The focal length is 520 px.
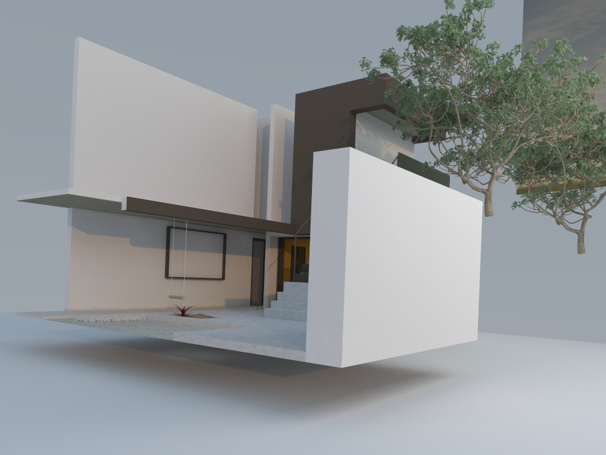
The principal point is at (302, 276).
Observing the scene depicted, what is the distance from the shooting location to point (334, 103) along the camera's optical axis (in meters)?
13.2

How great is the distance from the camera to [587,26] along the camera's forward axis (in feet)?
67.2

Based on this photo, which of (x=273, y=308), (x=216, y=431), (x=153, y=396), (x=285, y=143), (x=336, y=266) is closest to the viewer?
(x=216, y=431)

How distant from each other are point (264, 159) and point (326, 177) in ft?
35.4

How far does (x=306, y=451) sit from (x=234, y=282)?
411 inches

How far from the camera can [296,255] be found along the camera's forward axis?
15869mm

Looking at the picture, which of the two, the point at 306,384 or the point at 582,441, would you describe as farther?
the point at 306,384

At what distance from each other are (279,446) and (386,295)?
231cm

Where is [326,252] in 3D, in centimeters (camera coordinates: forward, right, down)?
(573, 26, -27)

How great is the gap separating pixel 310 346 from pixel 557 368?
6.67 metres

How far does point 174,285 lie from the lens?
13.2 meters

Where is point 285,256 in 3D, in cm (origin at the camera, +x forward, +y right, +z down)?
(1541, -51, -59)

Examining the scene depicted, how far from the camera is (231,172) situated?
48.3 ft

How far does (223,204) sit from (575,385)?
971cm

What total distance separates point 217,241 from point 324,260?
29.5 ft

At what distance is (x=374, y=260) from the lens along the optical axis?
6069mm

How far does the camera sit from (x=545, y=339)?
16.0 meters

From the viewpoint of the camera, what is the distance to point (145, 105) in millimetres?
12411

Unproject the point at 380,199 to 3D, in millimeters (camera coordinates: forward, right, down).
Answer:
(6137, 914, -903)

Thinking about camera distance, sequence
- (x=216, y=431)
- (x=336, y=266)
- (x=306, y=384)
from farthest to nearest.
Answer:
(x=306, y=384), (x=336, y=266), (x=216, y=431)

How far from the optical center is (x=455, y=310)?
318 inches

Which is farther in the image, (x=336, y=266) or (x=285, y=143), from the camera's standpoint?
(x=285, y=143)

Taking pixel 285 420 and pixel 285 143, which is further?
pixel 285 143
